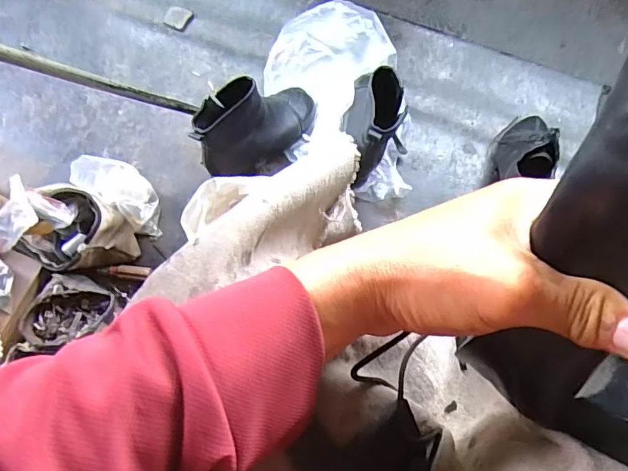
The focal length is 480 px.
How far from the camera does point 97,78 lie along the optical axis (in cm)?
52.0

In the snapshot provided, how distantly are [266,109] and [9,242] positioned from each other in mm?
385

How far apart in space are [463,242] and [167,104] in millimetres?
537

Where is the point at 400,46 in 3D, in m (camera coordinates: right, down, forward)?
(0.148, -0.326, 0.823)

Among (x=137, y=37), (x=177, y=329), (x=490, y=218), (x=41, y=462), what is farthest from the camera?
(x=137, y=37)

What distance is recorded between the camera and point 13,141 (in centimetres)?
74.3

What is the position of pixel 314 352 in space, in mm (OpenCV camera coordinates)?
(0, 49, 199)

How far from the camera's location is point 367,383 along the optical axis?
0.923 feet

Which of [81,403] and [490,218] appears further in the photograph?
[490,218]

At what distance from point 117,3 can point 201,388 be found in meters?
0.832

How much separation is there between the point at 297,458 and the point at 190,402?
0.341 feet

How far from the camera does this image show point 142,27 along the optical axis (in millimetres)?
802

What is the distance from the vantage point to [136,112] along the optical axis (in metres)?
0.763

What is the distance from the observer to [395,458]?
11.24 inches

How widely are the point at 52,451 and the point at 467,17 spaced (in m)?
0.909

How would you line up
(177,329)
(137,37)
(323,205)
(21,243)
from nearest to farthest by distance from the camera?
1. (177,329)
2. (323,205)
3. (21,243)
4. (137,37)

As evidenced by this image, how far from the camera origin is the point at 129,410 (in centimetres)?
16.3

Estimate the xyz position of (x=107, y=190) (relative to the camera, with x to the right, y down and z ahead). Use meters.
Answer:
(-0.292, -0.063, 0.668)

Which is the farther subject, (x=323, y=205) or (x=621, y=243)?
(x=323, y=205)

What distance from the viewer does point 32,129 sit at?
74.3 cm

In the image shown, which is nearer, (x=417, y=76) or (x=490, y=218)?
(x=490, y=218)

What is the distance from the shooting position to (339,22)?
749mm

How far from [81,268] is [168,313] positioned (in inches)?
20.33
